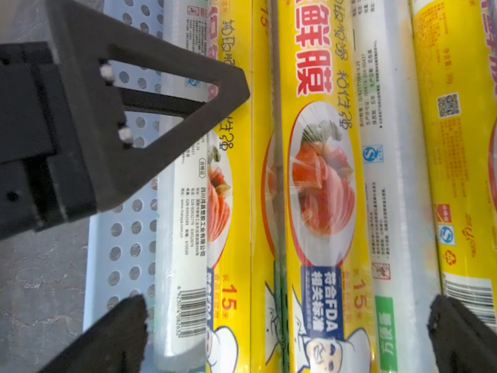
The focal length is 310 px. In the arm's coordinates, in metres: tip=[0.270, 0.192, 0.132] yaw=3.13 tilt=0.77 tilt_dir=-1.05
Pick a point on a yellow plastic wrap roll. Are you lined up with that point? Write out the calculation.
Yellow plastic wrap roll: pixel (334, 360)
Spot straight below the gripper: (328, 288)
Gap right in the picture: about 0.002 m
Gap up in the picture: about -0.026 m
Picture right, in the arm's axes = (cos(yaw), sin(yaw)) = (cos(3.13), sin(3.13)) = (-1.000, 0.012)
Picture up, in the arm's axes = (-sin(yaw), cos(yaw)) = (-0.012, -1.000)
Move = gap right * picture right + gap up * picture up = 0.002 * (-1.000, 0.012) + (-0.026) * (-0.012, -1.000) = (-0.002, 0.026) m
Goal = tip + move = (0.270, 0.192) + (-0.002, 0.026) = (0.268, 0.218) m
Length of the move = sqrt((-0.002)^2 + 0.026^2) = 0.026 m
Lined up (within 0.02 m)? 0.026 >= 0.02, so no
